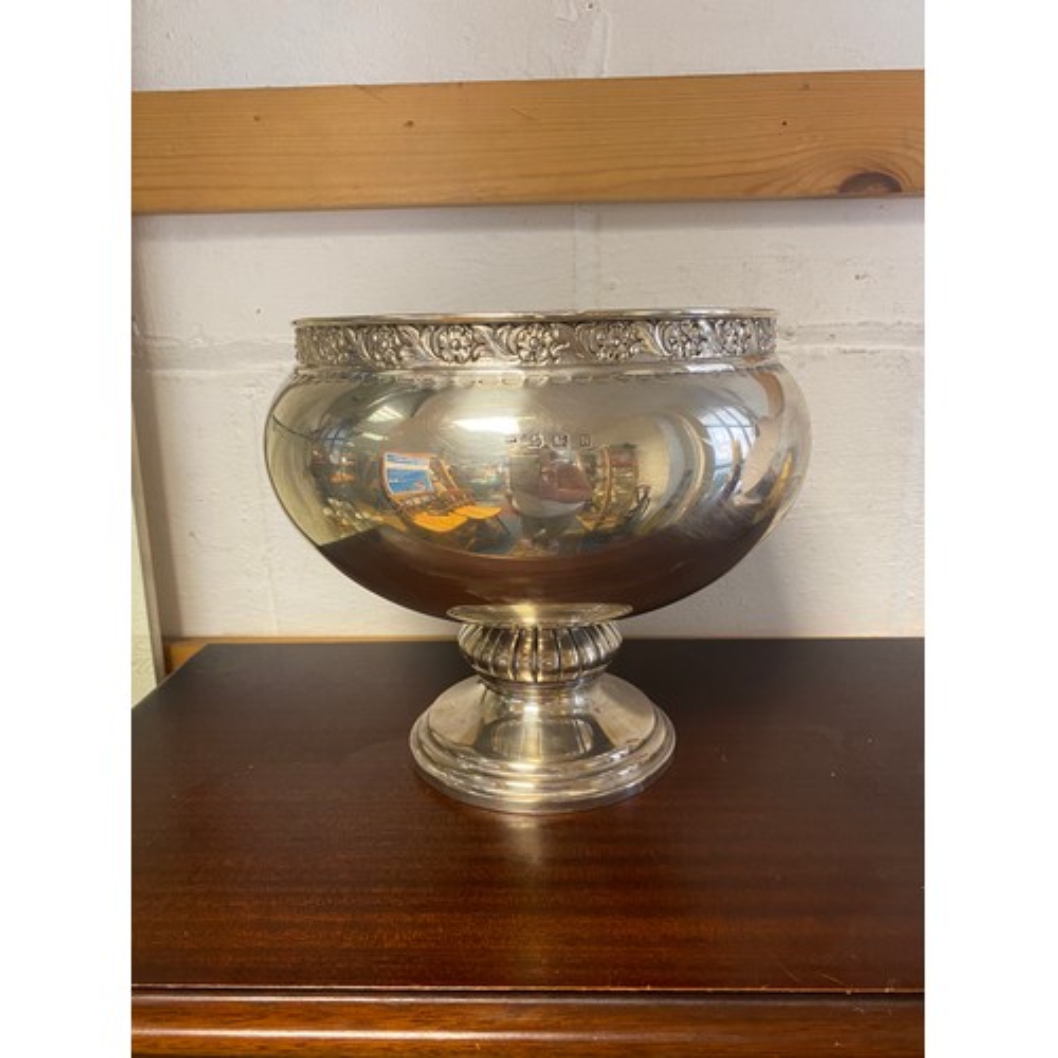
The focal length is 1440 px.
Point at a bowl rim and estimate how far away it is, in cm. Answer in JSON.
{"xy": [521, 316], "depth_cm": 62.0}
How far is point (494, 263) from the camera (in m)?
0.917
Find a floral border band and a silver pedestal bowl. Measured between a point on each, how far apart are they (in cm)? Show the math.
Floral border band: at (534, 341), depth ≈ 62.3 cm
Silver pedestal bowl: at (540, 513), depth ≈ 62.4 cm
Offset across the image ≈ 7.4 cm
Depth offset = 62.4 − 62.3 = 0.1 cm
Total distance = √(offset across the image² + depth offset²) = √(7.4² + 0.1²) = 7.4 cm
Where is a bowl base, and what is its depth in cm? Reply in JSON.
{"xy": [542, 743], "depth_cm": 75.0}
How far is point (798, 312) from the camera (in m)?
0.920
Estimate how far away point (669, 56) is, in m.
0.888
